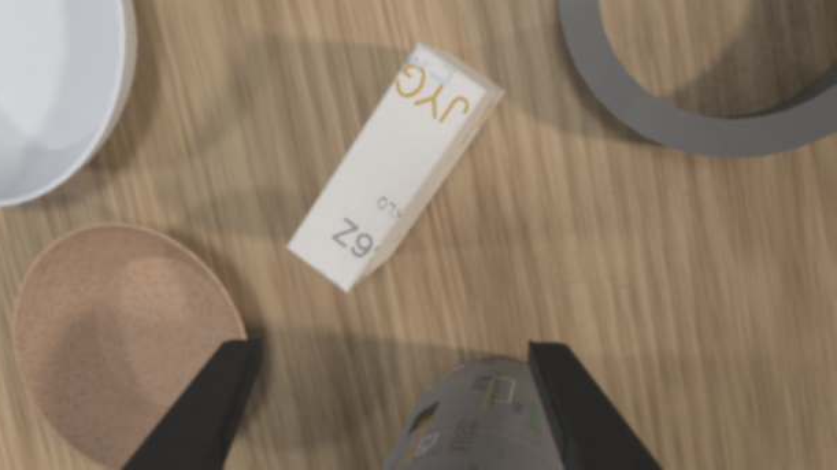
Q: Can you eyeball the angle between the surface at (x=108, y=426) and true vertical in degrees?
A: 35
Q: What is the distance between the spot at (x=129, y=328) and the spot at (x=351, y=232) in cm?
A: 12.5
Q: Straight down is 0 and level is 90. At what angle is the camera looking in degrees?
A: 16
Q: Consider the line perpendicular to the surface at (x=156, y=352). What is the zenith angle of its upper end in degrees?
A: 0
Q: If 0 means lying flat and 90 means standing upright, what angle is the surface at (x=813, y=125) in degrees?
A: 0
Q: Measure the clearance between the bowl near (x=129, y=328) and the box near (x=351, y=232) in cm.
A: 3.6
